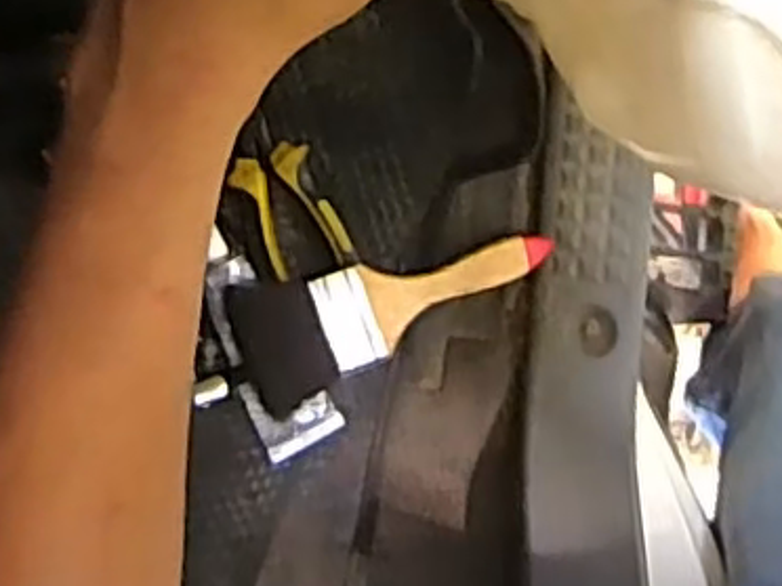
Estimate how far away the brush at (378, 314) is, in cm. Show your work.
Edges: (222, 308), (550, 252)
True span across the line of sight ≈ 18.7 cm
Apparent span = √((550 - 222)² + (308 - 252)²) = 333 px
Focal length ≈ 1180 px
Depth = focal length · true span / apparent span = 1180 · 18.7 / 333 = 66.3 cm
